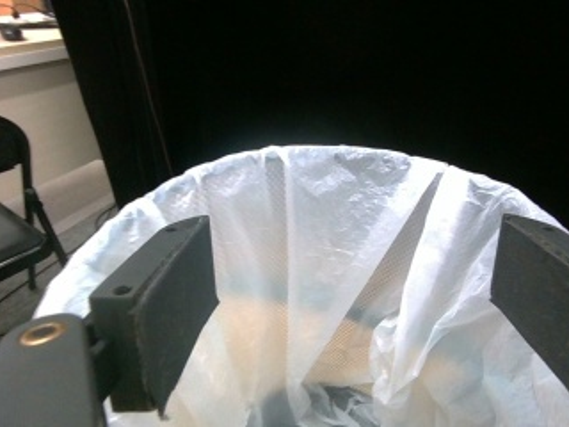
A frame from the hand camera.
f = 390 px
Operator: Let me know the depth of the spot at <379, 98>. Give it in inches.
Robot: The spot at <379, 98> sits about 40.1 in away.
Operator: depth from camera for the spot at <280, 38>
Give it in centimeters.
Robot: It's 112.4 cm away.
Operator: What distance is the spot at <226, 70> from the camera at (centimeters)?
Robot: About 130.1 cm.
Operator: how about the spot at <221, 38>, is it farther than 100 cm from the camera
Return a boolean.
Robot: true
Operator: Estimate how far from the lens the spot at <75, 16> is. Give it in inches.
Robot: Estimated at 45.9 in.
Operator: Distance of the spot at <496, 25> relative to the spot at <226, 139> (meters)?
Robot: Somewhere around 0.942 m.
